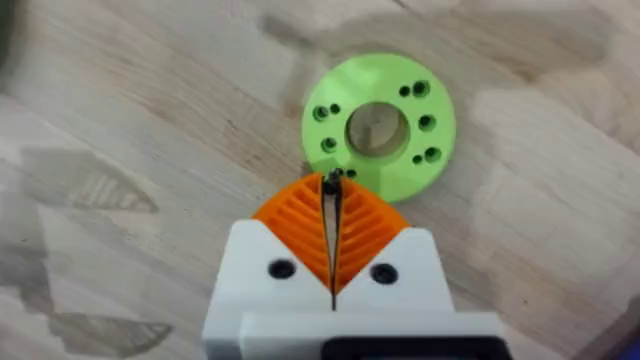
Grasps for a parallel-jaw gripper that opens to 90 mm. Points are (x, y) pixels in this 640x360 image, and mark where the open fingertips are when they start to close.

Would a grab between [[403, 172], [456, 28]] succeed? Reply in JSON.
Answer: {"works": false, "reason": "finger_hits_object"}

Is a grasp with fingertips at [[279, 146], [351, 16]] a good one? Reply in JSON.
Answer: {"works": false, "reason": "slips"}

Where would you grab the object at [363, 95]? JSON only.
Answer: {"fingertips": [[355, 182], [412, 49]]}

